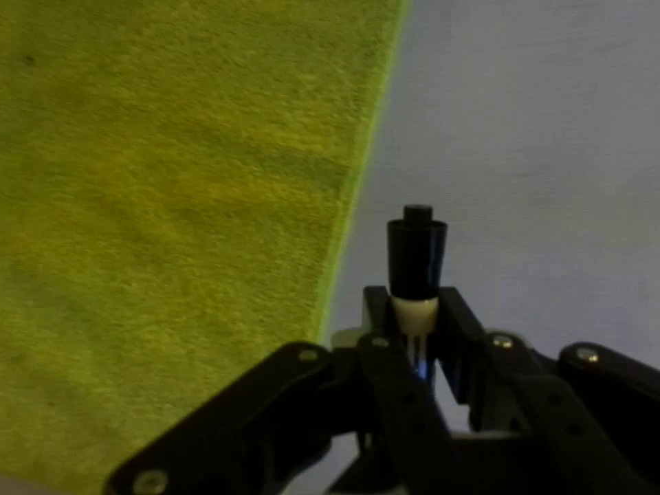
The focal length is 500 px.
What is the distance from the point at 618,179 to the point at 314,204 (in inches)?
5.24

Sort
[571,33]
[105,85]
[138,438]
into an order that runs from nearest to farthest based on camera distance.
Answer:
[571,33] → [105,85] → [138,438]

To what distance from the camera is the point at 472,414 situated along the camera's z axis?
13.3cm

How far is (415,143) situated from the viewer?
0.23 metres

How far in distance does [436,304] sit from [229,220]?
0.12m

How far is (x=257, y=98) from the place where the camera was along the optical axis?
230 millimetres

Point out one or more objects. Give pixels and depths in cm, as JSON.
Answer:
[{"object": "marker", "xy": [416, 261], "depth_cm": 15.3}]

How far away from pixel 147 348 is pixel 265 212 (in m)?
0.10

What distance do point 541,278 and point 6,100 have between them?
26.9 centimetres

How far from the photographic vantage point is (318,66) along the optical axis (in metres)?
0.22

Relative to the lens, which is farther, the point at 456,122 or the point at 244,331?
the point at 244,331

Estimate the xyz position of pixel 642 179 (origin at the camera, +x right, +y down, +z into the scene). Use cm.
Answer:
(13.4, -2.9, 21.9)

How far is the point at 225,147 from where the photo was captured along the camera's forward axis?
237mm

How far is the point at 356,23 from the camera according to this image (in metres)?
0.22

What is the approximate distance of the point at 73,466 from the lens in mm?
289

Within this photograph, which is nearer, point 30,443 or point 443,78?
point 443,78

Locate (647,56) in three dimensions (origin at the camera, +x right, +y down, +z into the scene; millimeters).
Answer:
(130, -78, 209)

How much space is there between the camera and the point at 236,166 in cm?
23.8
